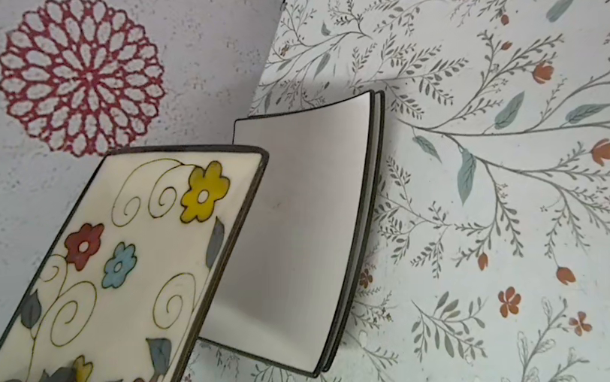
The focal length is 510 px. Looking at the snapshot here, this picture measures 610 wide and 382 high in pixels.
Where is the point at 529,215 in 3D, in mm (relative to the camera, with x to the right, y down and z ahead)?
(147, 15, 314)

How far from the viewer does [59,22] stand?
589mm

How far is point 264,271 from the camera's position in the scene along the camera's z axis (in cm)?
47.2

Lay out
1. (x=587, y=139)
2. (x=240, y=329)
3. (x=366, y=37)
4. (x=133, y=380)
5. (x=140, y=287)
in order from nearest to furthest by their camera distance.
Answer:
1. (x=587, y=139)
2. (x=133, y=380)
3. (x=140, y=287)
4. (x=240, y=329)
5. (x=366, y=37)

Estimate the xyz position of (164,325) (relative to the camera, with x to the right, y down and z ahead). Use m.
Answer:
(-0.092, 0.082, 0.369)

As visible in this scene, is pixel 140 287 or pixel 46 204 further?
pixel 46 204

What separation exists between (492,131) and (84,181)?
18.39 inches

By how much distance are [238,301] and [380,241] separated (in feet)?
0.50

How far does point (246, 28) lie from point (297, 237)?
38.6 cm

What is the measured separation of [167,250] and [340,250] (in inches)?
5.12

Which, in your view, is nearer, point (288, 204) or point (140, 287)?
point (140, 287)

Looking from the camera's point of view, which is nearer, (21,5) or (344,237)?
(344,237)

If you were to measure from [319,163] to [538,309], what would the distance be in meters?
0.22

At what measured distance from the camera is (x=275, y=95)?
1.983ft

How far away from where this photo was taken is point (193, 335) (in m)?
0.35

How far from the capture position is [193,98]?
68.9 centimetres

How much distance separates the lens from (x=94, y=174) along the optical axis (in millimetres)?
506

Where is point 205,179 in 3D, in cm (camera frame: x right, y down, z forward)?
(-7.4, -1.0, 40.8)

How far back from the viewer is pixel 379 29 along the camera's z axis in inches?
19.31

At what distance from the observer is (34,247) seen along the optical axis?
597 millimetres

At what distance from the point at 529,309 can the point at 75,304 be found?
0.34 meters

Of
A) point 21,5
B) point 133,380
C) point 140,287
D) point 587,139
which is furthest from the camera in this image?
point 21,5

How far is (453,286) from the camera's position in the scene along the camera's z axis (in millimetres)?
346
